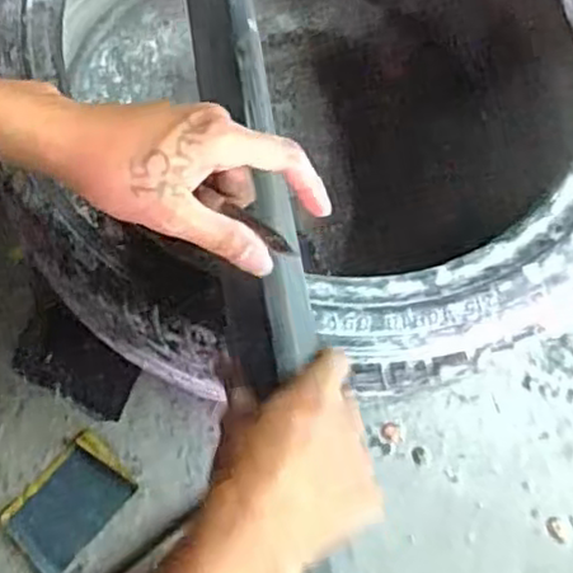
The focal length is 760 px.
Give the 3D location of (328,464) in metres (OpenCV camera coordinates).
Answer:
(0.018, 0.087, 0.406)

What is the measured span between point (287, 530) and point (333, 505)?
34 millimetres

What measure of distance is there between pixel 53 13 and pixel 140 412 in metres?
0.379

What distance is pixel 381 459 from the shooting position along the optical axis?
0.772 m

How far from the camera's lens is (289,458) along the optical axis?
0.394 meters

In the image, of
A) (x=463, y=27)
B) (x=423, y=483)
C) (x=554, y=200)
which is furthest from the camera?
(x=463, y=27)

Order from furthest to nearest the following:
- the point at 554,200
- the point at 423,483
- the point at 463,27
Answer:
the point at 463,27 → the point at 423,483 → the point at 554,200

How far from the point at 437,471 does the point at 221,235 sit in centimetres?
44.8

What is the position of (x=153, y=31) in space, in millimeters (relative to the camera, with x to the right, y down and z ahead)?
(-155, -300, 846)

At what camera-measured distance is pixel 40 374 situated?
0.721 meters

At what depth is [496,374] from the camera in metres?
0.814

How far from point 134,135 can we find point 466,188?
51.4 centimetres

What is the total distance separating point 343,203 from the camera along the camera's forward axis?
84.4 cm

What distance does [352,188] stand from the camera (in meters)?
0.850

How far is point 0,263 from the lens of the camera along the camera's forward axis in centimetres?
71.7

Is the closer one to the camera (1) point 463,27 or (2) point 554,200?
(2) point 554,200

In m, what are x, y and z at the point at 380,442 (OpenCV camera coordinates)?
(0.084, 0.144, 0.776)

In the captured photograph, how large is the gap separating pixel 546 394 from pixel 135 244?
470 millimetres

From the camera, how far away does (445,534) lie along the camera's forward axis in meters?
0.768

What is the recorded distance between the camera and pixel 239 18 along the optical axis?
1.675ft

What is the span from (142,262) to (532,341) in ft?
1.493
